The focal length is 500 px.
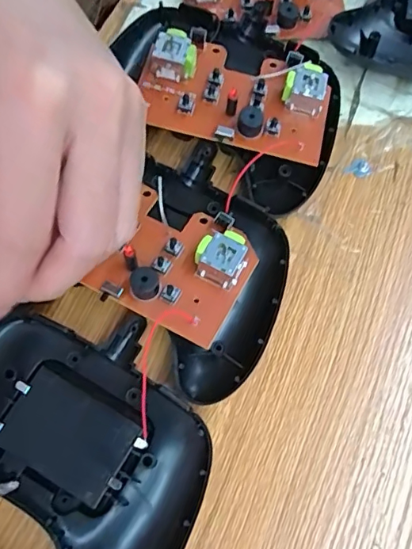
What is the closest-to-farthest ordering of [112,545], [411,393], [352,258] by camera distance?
[112,545] < [411,393] < [352,258]

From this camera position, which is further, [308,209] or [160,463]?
[308,209]

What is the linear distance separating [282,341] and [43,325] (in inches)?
4.17

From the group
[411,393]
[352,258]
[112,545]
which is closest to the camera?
[112,545]

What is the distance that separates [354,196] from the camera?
0.829 ft

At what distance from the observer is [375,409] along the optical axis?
21.6 cm

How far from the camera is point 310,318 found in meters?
0.231

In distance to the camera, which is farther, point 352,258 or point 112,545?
point 352,258

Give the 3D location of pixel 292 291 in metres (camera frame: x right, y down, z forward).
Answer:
(0.042, 0.009, 0.236)

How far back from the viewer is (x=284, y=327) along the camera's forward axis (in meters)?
0.230

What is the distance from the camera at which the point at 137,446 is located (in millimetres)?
202

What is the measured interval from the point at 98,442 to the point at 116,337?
43mm

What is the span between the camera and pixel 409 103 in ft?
0.872

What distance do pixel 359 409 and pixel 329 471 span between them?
3.0cm

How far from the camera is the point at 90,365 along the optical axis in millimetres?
216

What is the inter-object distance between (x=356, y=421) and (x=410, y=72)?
0.621 feet

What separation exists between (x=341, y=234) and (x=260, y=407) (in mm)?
94

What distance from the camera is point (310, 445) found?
21.2 cm

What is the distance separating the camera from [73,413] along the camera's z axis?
0.207m

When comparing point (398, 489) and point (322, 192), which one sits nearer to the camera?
point (398, 489)

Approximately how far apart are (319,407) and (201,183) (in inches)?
4.69

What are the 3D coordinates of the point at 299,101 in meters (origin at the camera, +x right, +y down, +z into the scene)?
(0.046, -0.083, 0.239)

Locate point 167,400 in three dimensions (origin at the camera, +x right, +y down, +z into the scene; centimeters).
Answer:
(-1.5, 5.4, 21.0)
